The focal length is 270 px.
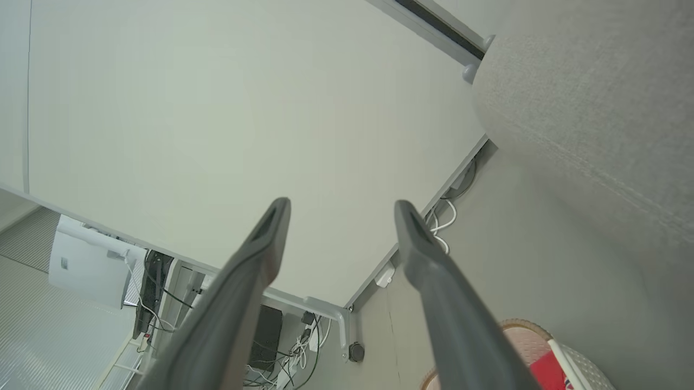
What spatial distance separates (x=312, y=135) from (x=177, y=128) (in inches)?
14.49

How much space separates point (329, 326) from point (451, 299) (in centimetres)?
142.6

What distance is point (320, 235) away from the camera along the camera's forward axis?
91.4cm

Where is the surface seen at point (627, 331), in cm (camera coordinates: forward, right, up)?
(37.2, 42.8, -20.7)

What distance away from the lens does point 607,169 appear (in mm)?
187

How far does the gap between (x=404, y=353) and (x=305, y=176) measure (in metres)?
0.605

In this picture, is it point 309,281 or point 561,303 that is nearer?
point 561,303

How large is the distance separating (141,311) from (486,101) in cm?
160.7

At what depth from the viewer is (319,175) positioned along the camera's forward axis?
799 millimetres

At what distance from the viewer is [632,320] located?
371 millimetres

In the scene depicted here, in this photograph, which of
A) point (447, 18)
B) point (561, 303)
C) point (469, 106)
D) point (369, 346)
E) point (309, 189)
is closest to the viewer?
point (561, 303)

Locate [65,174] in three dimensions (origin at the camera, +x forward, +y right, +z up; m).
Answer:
(0.777, -0.850, 0.061)

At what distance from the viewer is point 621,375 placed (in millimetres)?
356

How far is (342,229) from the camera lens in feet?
2.967

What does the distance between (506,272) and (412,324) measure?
343 millimetres

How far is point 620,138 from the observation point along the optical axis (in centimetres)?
17.7

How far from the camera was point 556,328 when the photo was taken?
18.18 inches

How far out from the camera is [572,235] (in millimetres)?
504

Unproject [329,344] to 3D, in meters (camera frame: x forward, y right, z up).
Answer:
(1.252, -0.067, -0.713)

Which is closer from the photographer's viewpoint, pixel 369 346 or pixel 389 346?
pixel 389 346

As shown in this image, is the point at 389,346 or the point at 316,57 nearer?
the point at 316,57

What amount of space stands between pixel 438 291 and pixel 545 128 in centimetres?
26.4

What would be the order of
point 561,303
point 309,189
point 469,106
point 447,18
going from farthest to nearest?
point 309,189
point 469,106
point 447,18
point 561,303
